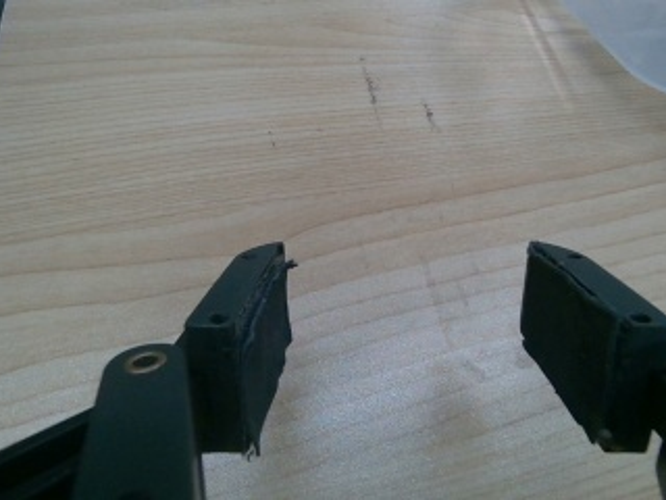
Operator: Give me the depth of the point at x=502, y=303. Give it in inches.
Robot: about 5.7 inches
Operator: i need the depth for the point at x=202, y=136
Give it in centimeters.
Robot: about 18.0 centimeters
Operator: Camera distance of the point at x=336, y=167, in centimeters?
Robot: about 17.4 centimeters
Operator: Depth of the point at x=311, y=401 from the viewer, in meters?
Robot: about 0.129 meters
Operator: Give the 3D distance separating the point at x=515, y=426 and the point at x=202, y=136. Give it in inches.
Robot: about 5.9 inches
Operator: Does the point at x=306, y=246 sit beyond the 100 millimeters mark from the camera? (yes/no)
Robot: yes
